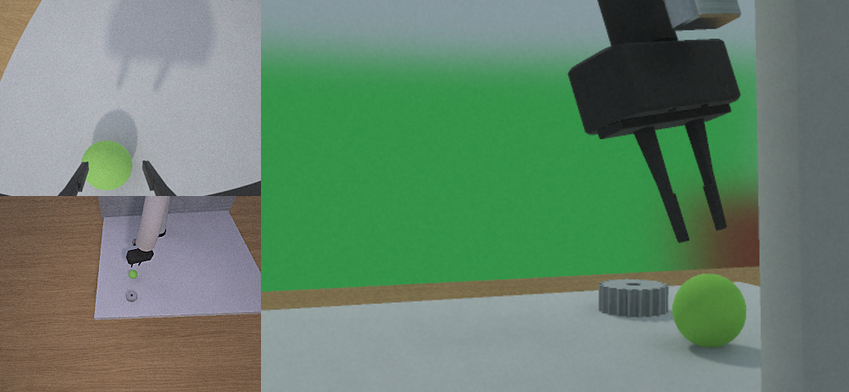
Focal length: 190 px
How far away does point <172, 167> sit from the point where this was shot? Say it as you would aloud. nineteen centimetres
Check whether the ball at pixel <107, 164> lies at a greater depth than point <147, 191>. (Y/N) N
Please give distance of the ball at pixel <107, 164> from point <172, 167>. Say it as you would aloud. eight centimetres
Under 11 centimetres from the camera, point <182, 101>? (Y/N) N
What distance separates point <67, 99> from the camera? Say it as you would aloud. twenty-two centimetres
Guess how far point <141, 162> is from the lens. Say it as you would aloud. nineteen centimetres
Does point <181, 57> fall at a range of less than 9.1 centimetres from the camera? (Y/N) N
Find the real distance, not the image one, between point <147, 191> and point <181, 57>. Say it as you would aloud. sixteen centimetres
